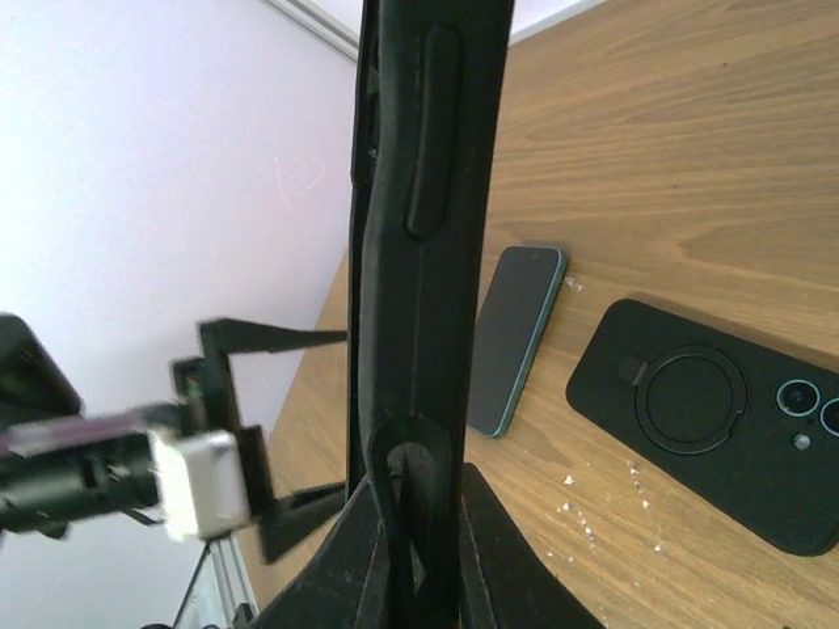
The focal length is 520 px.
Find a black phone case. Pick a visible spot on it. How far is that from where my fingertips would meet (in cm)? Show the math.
Where the fingertips would meet: at (424, 492), depth ≈ 9.6 cm
Black phone case: at (677, 387), depth ≈ 26.2 cm
Forward = object depth - fingertip depth = 26.2 - 9.6 = 16.6 cm
Right of the fingertips ≈ 13.1 cm
Down from the fingertips ≈ 0.3 cm
Straight-line distance = √(forward² + right² + down²) = √(16.6² + 13.1² + 0.3²) = 21.1 cm
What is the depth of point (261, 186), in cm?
74.7
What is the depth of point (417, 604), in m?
0.064
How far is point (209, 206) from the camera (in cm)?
71.8
